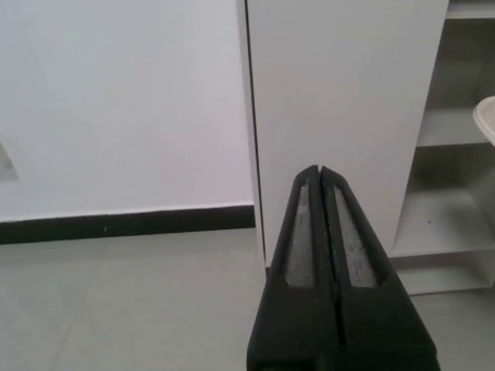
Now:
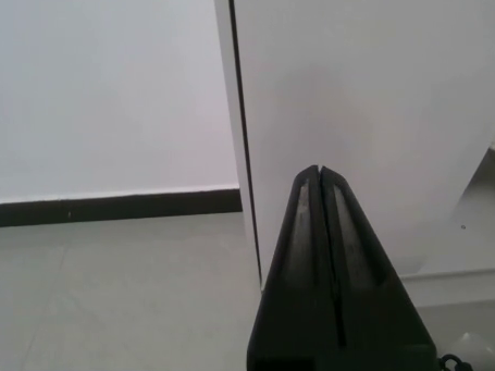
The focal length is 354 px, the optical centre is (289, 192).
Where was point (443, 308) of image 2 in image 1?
[418, 296]
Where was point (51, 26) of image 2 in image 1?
[119, 78]
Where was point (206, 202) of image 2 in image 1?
[218, 217]
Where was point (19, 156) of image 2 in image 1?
[74, 177]
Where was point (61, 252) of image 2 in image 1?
[96, 260]
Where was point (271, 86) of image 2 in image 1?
[275, 91]
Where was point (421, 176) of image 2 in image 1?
[374, 157]
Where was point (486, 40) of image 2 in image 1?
[396, 63]
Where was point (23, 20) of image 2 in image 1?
[101, 74]
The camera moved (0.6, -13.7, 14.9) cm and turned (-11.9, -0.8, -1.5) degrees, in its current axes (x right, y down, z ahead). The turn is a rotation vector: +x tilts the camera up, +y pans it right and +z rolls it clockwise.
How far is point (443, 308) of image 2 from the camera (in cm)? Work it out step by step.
Same point in image 1: (418, 296)
Lens distortion: small
Corrected for the turn = (418, 296) rotated by (11.9, 0.8, 1.5) degrees = (417, 223)
Disparity in y = 223 - 308 = -85 px
Pixels from centre = 223 - 192 = 31 px
Depth = (focal length * move down - pixels from centre * move ahead) / disparity = (354 * (-13.7) - 31 * 14.9) / (-85) = (-4849.8 - 461.9) / (-85) = -5311.7 / (-85) = 62.5 cm
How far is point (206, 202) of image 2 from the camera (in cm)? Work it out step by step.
Same point in image 1: (218, 217)
Lens distortion: small
Corrected for the turn = (218, 217) rotated by (11.9, 0.8, 1.5) degrees = (223, 141)
Disparity in y = 141 - 202 = -61 px
Pixels from centre = 141 - 192 = -51 px
Depth = (focal length * move down - pixels from centre * move ahead) / disparity = (354 * (-13.7) - (-51) * 14.9) / (-61) = (-4849.8 - (-759.9)) / (-61) = -4089.9 / (-61) = 67.0 cm
